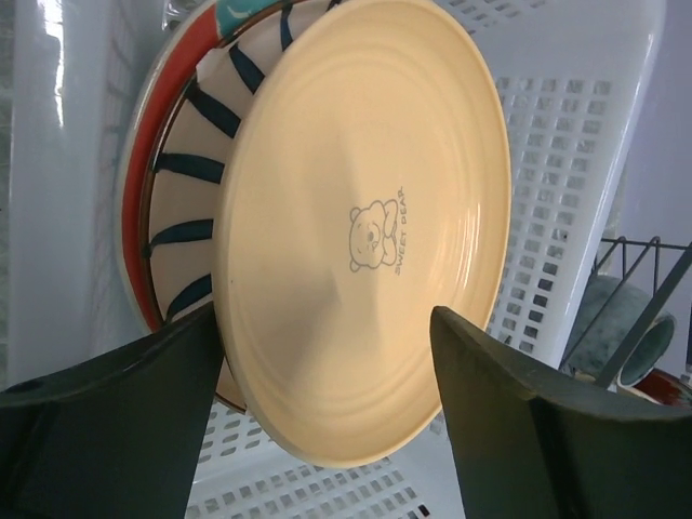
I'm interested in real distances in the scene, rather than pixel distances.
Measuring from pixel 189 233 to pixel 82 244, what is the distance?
0.238ft

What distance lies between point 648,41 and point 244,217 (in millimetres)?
226

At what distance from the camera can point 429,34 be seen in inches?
6.14

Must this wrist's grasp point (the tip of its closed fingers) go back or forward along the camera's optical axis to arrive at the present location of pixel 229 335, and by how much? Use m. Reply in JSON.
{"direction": "back", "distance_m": 0.025}

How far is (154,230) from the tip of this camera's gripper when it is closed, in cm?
6.8

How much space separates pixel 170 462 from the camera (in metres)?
0.106

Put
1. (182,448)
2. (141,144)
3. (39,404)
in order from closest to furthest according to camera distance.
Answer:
1. (39,404)
2. (182,448)
3. (141,144)

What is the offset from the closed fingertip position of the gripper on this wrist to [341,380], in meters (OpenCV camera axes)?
(0.004, 0.033, 0.033)

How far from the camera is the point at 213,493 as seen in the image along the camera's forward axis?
0.770 ft

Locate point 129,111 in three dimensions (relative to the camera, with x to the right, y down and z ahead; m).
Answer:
(-0.072, -0.051, 0.141)

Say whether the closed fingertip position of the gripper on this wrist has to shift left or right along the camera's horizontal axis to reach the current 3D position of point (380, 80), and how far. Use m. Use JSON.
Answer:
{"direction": "right", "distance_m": 0.019}

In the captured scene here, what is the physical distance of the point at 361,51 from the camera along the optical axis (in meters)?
0.144

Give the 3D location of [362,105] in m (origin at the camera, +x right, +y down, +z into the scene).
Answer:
(0.007, -0.059, 0.158)

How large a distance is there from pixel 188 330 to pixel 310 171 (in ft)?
0.221

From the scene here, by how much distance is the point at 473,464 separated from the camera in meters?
0.102

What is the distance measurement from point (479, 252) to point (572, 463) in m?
0.193

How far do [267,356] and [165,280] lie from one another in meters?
0.049

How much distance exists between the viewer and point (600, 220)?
24.0 centimetres

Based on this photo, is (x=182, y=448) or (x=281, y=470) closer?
(x=182, y=448)

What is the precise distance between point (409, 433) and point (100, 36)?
0.183m

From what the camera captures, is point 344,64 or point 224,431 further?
point 224,431

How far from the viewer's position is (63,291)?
8.8cm

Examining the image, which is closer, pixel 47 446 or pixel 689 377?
pixel 47 446

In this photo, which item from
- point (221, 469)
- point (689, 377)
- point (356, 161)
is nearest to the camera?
point (356, 161)

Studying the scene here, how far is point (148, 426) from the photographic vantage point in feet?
0.311

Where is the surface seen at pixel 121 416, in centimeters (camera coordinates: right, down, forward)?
(-4.4, 3.1, 8.3)

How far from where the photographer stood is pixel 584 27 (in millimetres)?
217
